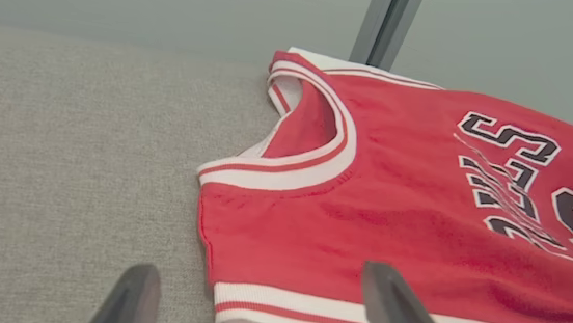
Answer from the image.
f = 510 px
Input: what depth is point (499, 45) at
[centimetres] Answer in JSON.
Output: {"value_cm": 75}
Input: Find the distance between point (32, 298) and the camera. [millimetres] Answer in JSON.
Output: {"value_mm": 169}
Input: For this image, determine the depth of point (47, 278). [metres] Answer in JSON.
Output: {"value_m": 0.18}
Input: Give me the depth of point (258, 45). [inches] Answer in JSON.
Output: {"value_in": 26}
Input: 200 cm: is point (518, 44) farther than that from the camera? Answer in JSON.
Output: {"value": false}
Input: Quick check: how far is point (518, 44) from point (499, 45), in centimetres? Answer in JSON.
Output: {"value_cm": 3}
